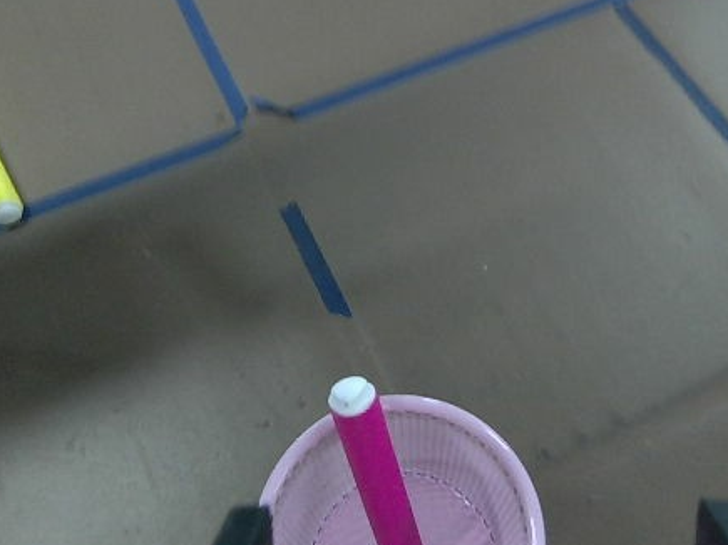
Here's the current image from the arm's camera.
The z-distance from the camera to pixel x=461, y=300 is 0.381 m.
Out of pixel x=181, y=438 and pixel x=529, y=12, the one further from the camera is pixel x=529, y=12.
Looking through the camera, pixel x=708, y=92 is about 0.430 m away.
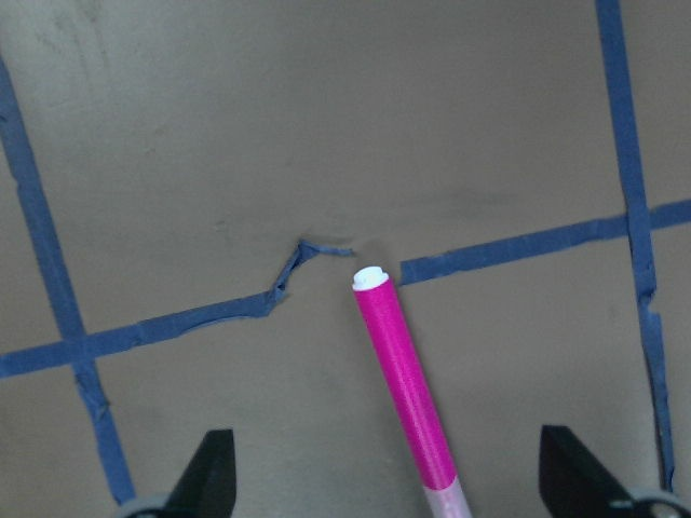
The z-distance from the camera to pixel x=205, y=494 is 0.115 m.
Looking through the camera, pixel x=238, y=352 is about 0.209 m away.
